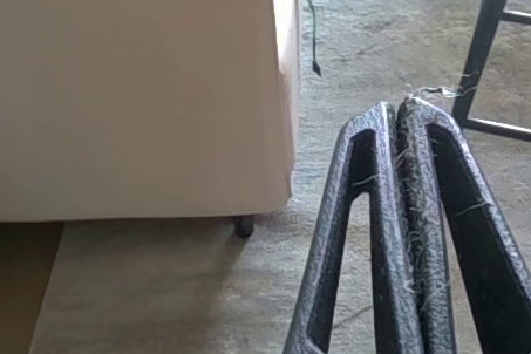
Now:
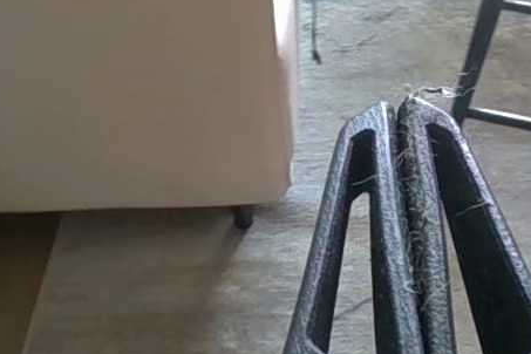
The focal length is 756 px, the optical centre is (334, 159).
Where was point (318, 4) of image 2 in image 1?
[318, 12]
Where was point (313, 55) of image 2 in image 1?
[313, 65]
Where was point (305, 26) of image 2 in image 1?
[305, 35]
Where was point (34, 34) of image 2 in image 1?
[40, 50]
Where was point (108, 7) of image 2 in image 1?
[112, 25]
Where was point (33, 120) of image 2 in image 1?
[38, 133]
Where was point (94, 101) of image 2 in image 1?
[98, 115]
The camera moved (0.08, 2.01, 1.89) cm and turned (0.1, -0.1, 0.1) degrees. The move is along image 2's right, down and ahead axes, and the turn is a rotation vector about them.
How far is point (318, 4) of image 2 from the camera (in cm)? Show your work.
Same point in image 1: (318, 12)
Lens distortion: small
With the camera's turn undone = (318, 12) rotated by (-0.1, 0.1, -0.1) degrees = (319, 13)
Shift in y = 13 - 4 = 9 px, too small to triangulate
Estimated depth ~ 176.1 cm
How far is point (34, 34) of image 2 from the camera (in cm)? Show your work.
Same point in image 1: (40, 50)
Lens distortion: small
With the camera's turn undone = (40, 50) rotated by (-0.1, 0.1, -0.1) degrees = (41, 52)
Shift in y = 52 - 34 = 18 px
Pixels from centre = 52 - 159 = -107 px
Depth = (focal length * move down - pixels from centre * move ahead) / shift = (756 * 2.01 - (-107) * 1.89) / 18 = (1519.56 - (-202.23)) / 18 = 1721.79 / 18 = 95.7 cm
